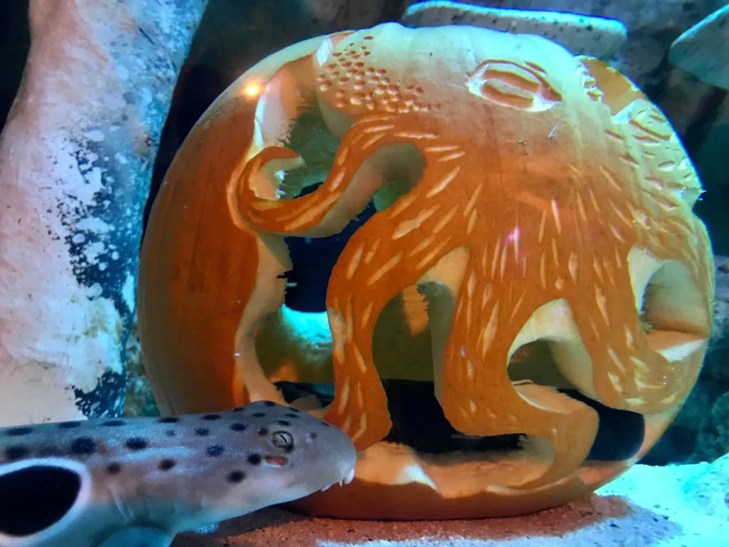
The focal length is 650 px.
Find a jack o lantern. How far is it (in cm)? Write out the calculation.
Location: (445, 264)
Edges: (151, 216), (707, 316)
Span in the image = sqrt((707 - 151)^2 + (316 - 216)^2) = 565 px
Physical span: about 27.5 cm
Distance from the camera = focal length * physical span / span in the image = 650 * 27.5 / 565 = 31.6 cm
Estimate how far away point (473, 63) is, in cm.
31.9
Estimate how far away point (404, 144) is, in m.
0.304
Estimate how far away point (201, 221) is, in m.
0.324
